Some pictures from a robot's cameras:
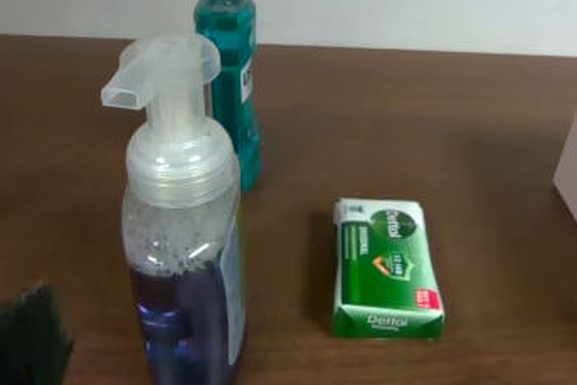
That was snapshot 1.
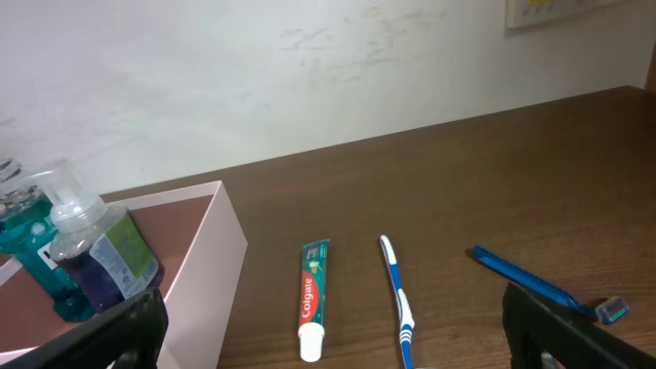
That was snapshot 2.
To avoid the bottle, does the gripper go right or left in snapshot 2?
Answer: right
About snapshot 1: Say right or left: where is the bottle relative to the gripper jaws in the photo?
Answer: left
